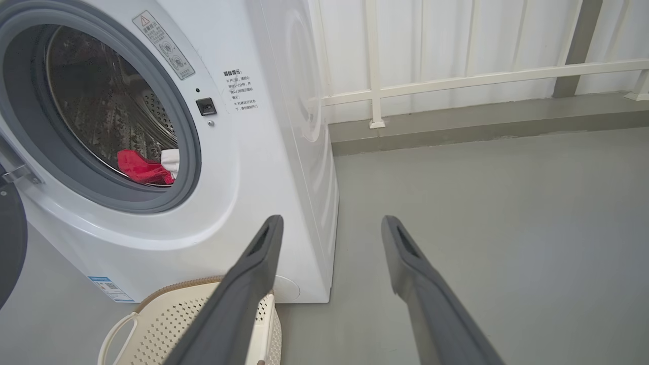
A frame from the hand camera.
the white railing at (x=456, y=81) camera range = 100.1 centimeters.
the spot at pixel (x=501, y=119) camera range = 95.7 centimeters.
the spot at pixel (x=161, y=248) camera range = 48.1 centimeters.
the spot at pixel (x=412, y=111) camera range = 114.9 centimeters.
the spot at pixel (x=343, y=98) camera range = 108.4 centimeters.
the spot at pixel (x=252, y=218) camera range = 41.0 centimeters.
